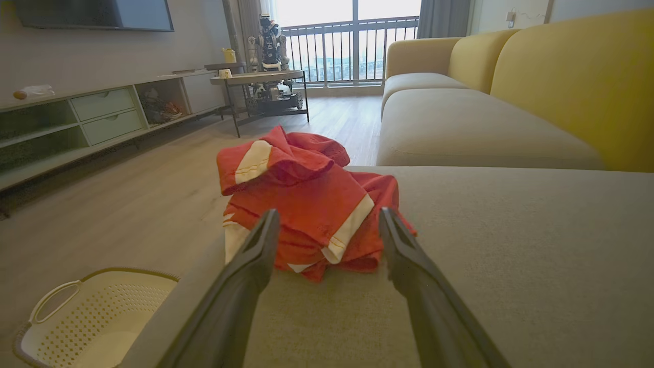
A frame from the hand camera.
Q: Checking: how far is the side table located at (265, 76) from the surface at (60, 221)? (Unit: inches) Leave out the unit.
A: 63.7
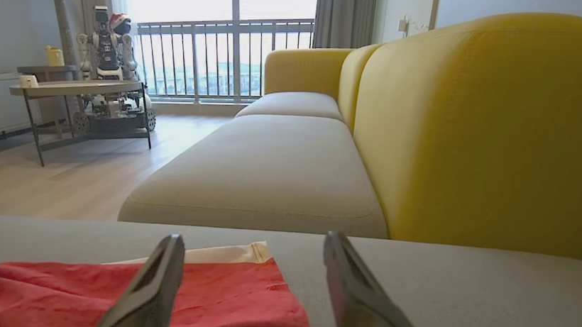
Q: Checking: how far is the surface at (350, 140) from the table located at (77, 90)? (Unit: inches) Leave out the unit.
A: 68.3
